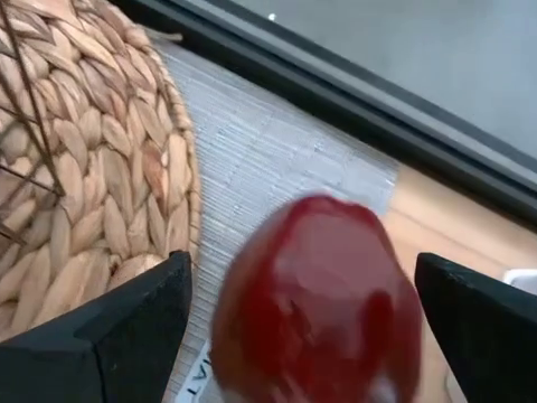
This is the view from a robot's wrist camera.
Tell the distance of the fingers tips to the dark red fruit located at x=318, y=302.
Roughly 1.5 centimeters
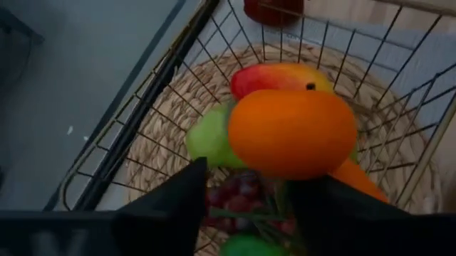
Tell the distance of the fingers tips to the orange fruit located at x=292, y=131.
Roughly 4.9 centimeters
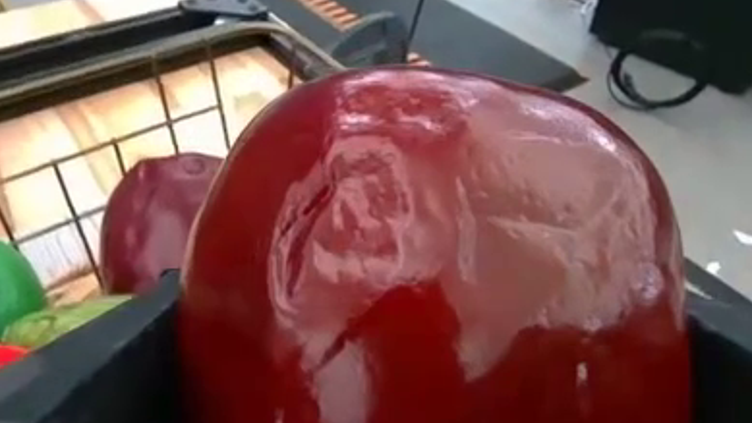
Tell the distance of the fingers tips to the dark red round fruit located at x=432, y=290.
Roughly 4.2 centimeters
